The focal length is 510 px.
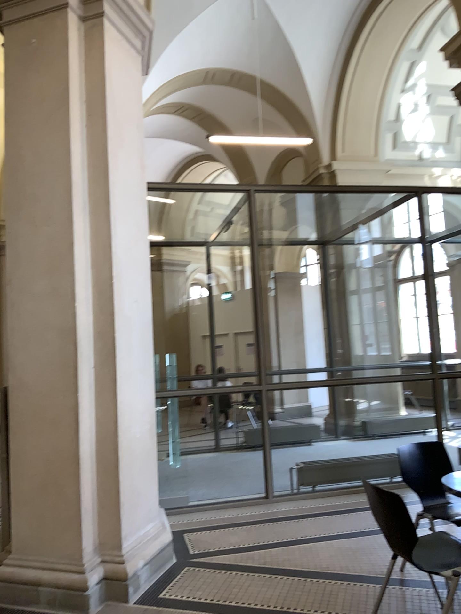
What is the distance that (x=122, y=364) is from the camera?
361 centimetres

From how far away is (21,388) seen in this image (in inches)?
136

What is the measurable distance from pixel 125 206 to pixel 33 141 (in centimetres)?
74

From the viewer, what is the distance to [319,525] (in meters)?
4.26

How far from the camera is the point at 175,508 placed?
15.6 feet

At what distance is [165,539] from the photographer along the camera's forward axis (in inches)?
148

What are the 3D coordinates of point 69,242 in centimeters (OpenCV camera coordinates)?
(-107, -42, 339)

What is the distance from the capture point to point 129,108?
12.8ft

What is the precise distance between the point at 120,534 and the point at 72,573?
0.35 meters

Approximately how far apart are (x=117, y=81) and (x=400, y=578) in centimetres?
398

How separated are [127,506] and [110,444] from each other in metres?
0.42

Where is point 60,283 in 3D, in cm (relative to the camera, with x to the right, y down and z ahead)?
(-113, -15, 338)

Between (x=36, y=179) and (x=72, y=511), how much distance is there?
2.20 meters

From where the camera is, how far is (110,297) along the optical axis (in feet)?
11.8

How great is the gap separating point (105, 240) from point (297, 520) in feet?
9.29

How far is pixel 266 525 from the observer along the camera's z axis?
4.31 m

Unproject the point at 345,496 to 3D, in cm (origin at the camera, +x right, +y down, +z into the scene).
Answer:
(110, 184, 493)

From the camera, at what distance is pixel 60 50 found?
3.57 meters
